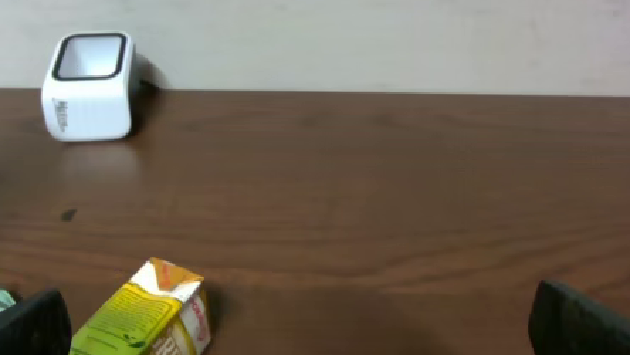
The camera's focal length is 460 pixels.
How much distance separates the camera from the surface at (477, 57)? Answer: 0.592 metres
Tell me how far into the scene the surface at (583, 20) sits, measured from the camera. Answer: 0.569 metres
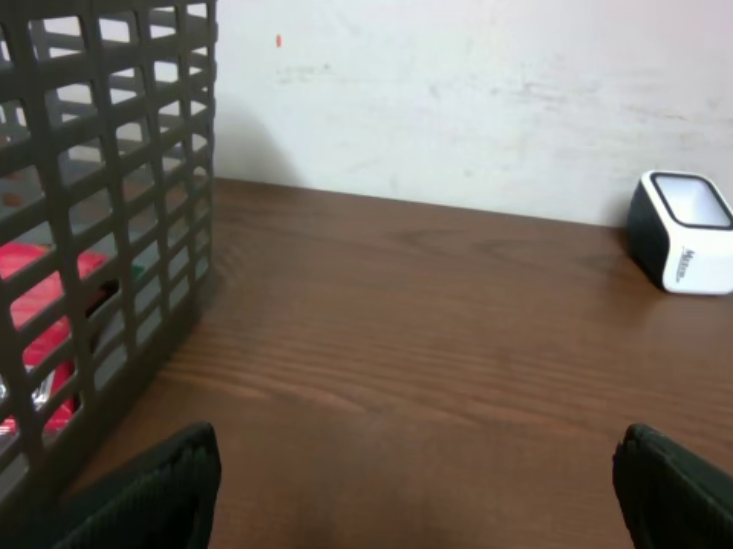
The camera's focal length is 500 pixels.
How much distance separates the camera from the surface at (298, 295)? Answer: 0.430 metres
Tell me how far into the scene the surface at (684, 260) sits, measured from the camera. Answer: 0.442 metres
